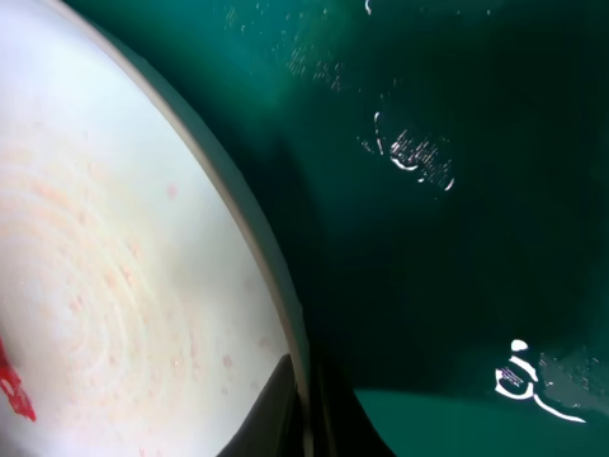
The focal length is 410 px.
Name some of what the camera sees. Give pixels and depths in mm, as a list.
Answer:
- tray floor (514, 191): 72 mm
- plate (83, 241): 111 mm

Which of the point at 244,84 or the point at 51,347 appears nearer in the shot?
the point at 244,84

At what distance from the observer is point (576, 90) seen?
0.212ft

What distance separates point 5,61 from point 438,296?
113 mm

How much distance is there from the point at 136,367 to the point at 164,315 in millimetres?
23

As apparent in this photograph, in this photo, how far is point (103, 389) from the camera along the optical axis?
0.127 m

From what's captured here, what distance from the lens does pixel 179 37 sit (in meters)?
0.085

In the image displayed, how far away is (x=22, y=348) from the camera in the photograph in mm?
136

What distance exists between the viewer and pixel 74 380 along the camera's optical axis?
13.1 centimetres

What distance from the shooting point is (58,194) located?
0.353ft

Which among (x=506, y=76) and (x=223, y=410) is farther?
(x=223, y=410)

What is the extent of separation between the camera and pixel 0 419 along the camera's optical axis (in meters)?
0.147

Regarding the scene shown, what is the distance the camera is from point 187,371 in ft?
0.363

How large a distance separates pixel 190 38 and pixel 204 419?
97 mm

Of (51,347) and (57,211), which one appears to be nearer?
(57,211)

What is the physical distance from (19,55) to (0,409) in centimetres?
12.4

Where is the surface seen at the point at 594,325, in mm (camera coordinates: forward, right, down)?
(74, 53, 18)

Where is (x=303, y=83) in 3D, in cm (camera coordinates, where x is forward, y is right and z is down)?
(7.9, 0.0, -2.8)
